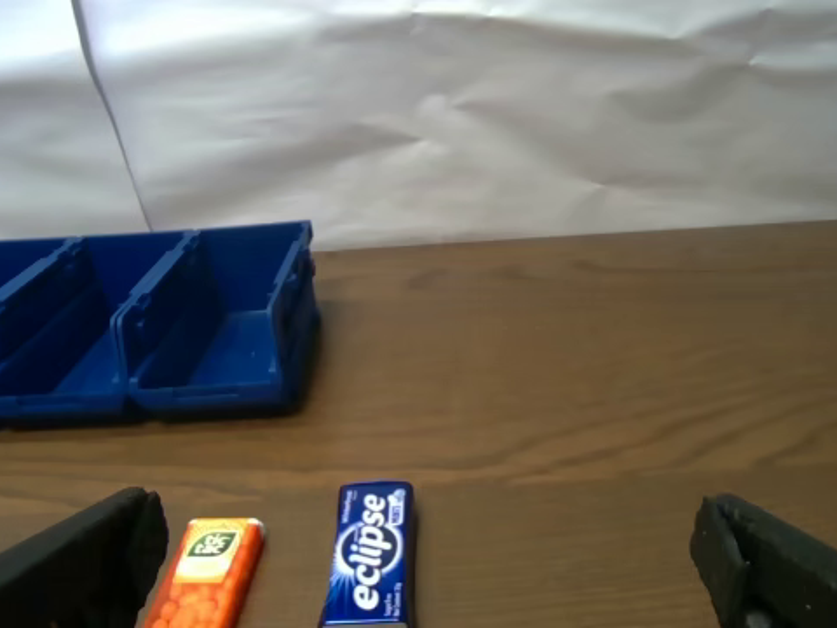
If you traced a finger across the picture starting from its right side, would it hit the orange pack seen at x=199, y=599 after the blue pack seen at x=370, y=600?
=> yes
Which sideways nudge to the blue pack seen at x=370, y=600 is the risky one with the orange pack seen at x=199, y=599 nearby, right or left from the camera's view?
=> left
